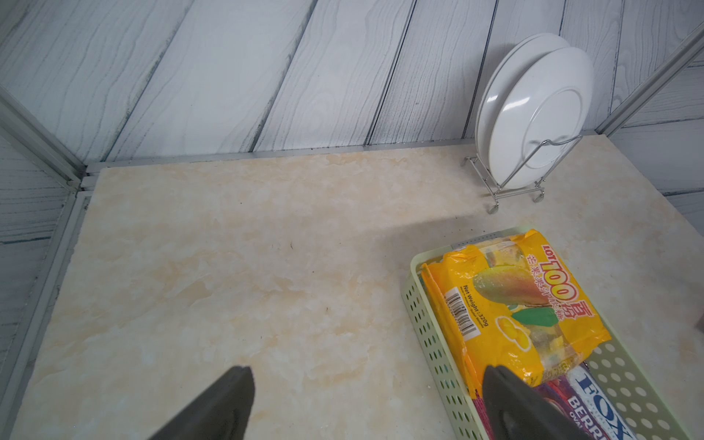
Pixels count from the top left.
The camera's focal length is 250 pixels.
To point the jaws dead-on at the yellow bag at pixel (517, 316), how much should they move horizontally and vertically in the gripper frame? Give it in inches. 6.2 inches right and 3.7 inches down
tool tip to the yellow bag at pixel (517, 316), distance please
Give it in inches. 8.6 inches
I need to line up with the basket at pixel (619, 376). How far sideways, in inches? 11.5 inches right
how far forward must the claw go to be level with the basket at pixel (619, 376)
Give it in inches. 4.5 inches
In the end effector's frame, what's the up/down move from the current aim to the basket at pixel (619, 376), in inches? 6.7 inches down
